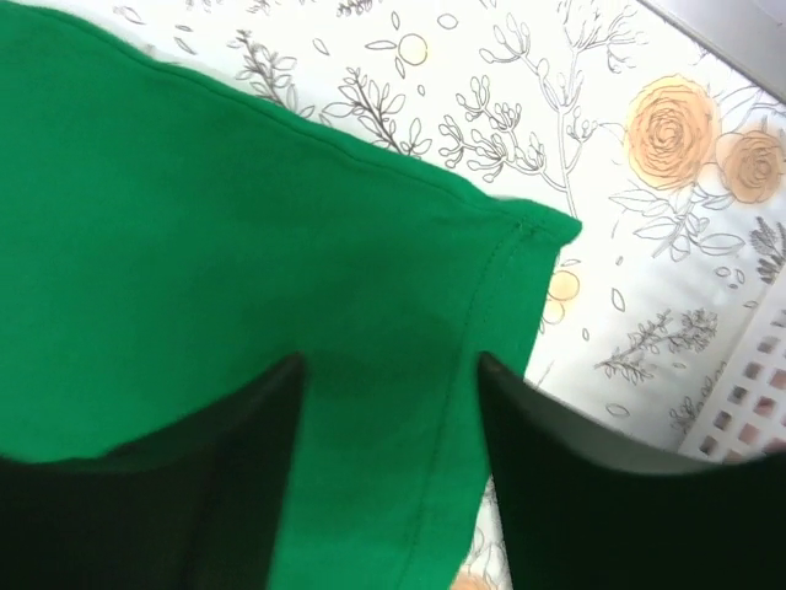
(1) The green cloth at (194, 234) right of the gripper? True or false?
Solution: false
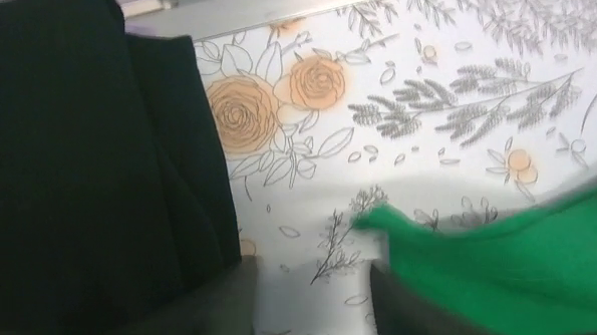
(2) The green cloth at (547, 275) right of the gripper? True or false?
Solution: true
